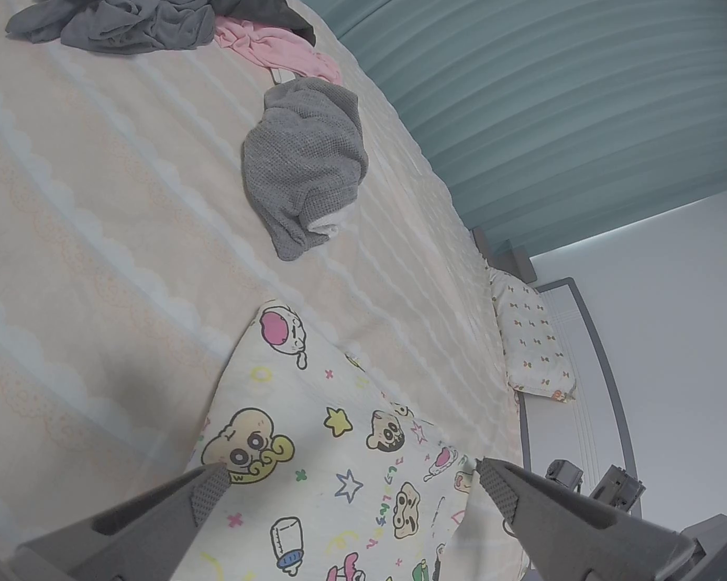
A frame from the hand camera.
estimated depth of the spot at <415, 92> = 1196 mm
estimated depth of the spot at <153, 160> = 169 mm
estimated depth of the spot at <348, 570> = 121 mm
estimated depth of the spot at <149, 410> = 115 mm
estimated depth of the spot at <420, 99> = 1216 mm
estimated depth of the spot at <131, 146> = 156 mm
